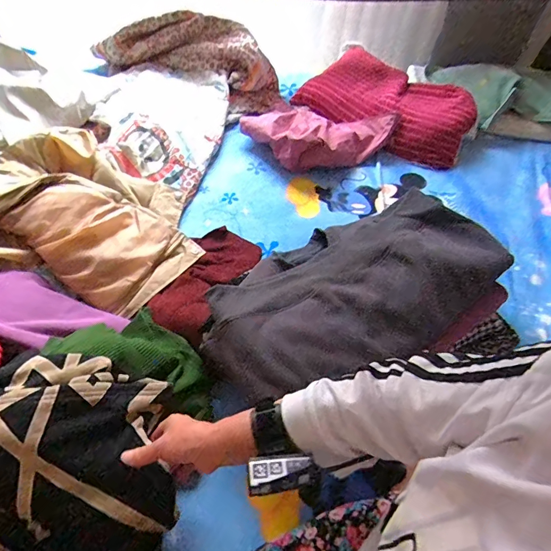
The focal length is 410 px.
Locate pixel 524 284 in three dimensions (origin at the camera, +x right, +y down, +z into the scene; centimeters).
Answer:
(51.7, 1.8, 85.8)

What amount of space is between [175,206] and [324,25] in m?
0.926

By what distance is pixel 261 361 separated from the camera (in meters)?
0.574

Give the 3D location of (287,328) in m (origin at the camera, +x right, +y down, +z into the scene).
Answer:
(0.018, 0.078, 0.608)

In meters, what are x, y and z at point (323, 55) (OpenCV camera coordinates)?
(0.165, -0.765, 1.435)

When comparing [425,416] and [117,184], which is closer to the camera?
[425,416]

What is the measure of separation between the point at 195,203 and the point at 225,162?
157 millimetres

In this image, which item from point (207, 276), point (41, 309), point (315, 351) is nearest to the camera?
point (315, 351)

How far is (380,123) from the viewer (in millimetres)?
1058

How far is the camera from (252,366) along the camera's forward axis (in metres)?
0.575

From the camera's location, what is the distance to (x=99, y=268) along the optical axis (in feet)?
2.371

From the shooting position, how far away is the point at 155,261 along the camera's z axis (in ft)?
2.523

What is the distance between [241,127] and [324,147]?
218 millimetres

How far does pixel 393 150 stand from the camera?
1059 mm

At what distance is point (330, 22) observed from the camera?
1.379 metres

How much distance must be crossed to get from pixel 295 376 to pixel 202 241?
0.393 metres

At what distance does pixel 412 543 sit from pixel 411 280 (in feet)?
1.498

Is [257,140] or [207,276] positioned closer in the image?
[207,276]

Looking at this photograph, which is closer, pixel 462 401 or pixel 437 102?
pixel 462 401

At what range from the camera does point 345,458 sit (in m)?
0.443

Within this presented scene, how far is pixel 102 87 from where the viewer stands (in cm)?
105.3

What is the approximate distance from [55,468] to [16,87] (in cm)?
88.0

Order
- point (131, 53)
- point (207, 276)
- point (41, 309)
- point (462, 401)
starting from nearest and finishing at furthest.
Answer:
point (462, 401)
point (41, 309)
point (207, 276)
point (131, 53)
